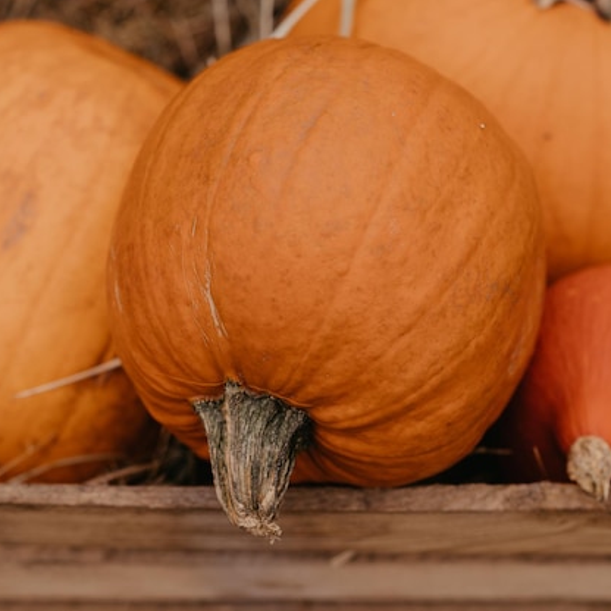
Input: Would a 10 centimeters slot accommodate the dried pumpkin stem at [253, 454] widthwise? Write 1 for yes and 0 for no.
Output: 1
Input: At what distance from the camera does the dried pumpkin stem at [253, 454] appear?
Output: 65 centimeters
